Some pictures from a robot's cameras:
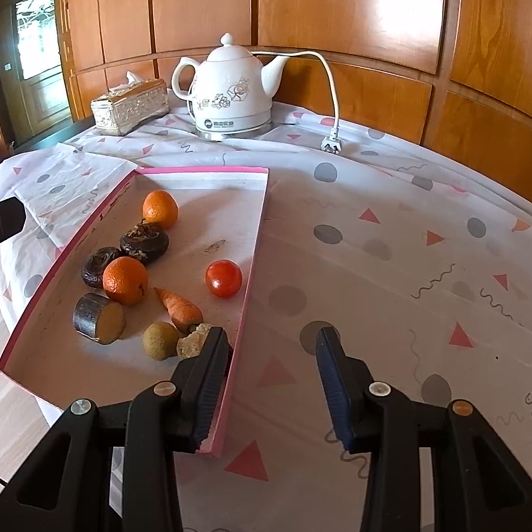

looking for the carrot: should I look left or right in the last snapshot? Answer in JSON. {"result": "left"}
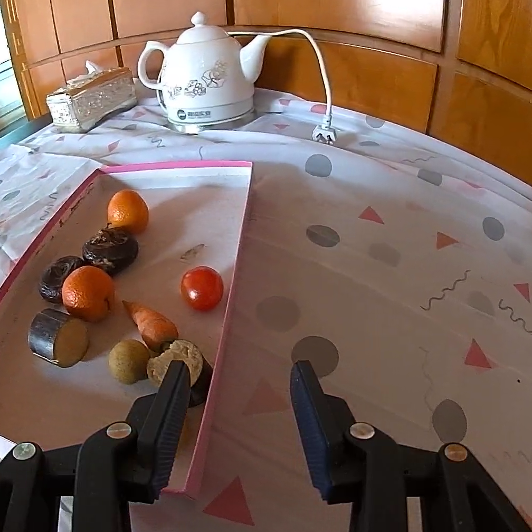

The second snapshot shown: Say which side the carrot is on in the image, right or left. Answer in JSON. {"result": "left"}
